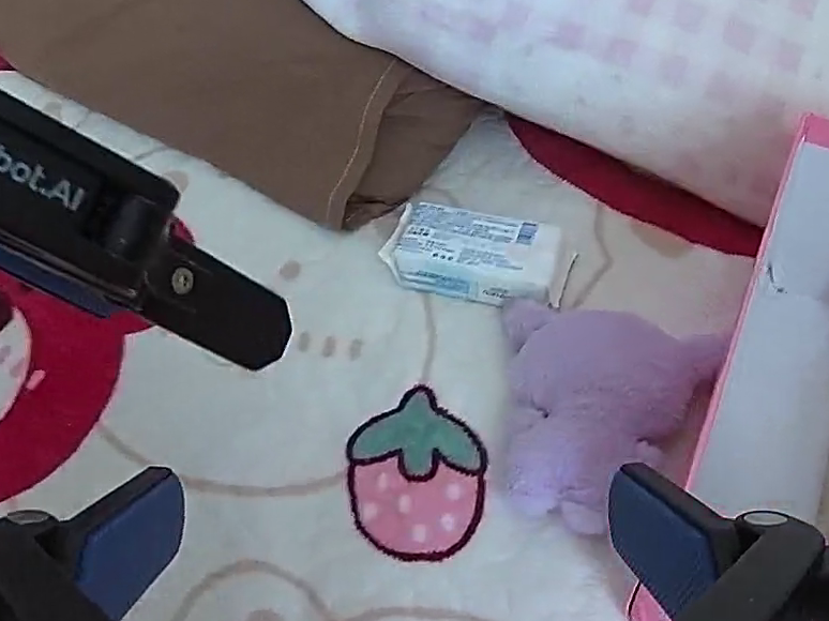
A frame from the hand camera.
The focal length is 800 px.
To bring the white tissue pack into the middle of the view after focusing on the purple plush toy, should I tell the operator to pan right or left?
Left.
If the white tissue pack were nudged slightly to the right in the image, would the gap between it and the purple plush toy in the photo shrink?
Yes.
Which side of the frame should the arm head for if it wants to avoid the pink box at <820, 188>: left or right?
Left.
Once the photo is flipped left to right, which side of the frame holds the pink box at <820, 188>, left or right?
Left.
